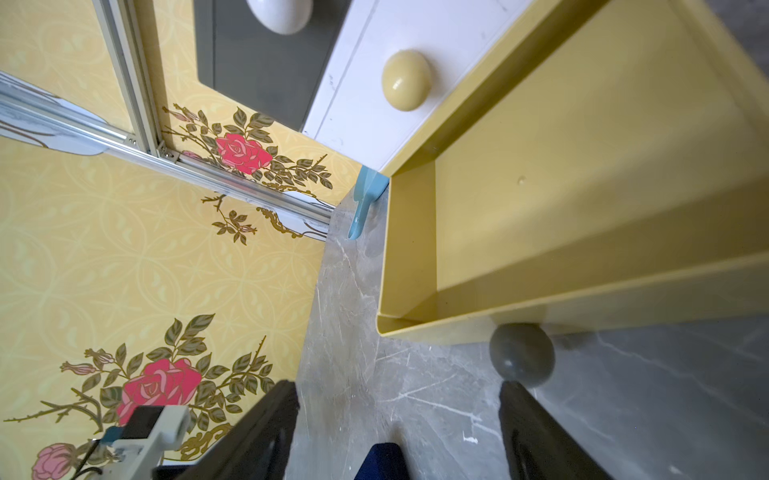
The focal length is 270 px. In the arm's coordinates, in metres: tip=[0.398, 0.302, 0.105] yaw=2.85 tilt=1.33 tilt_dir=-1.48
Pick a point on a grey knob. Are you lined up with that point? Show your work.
Grey knob: at (522, 355)
Spot straight below the gripper: (558, 418)
Error right in the picture ≈ 0.014 m, ignoring height (the point only appears left of the landing spot because of the viewpoint)
Error up in the picture ≈ 0.019 m
Picture right, in the arm's axes = (cos(yaw), sin(yaw)) = (cos(2.85), sin(2.85)) = (-0.958, 0.287)
Picture up, in the arm's axes = (-sin(yaw), cos(yaw)) = (-0.287, -0.958)
Move = error right × picture right + error up × picture up = 0.014 × (-0.958, 0.287) + 0.019 × (-0.287, -0.958) = (-0.019, -0.014) m
Goal = tip + move = (0.398, 0.302) + (-0.019, -0.014) = (0.379, 0.288) m
Distance to move = √((-0.019)² + (-0.014)²) = 0.024 m
Lined up (within 0.02 m)? 0.024 ≥ 0.02, so no
